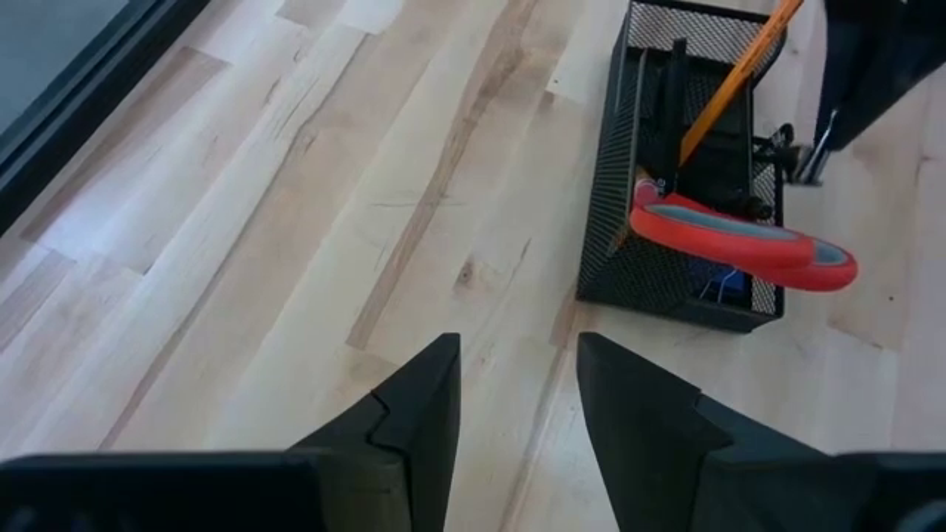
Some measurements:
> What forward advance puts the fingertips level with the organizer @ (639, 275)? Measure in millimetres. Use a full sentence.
The forward offset of the organizer from the gripper's fingertips along the gripper's pointing direction is 142 mm.
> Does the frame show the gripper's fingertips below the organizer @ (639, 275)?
Yes.
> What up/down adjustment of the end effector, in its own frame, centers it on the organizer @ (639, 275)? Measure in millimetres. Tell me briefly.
Shift 34 mm down.
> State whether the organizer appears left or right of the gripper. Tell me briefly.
The organizer lies to the gripper's right.
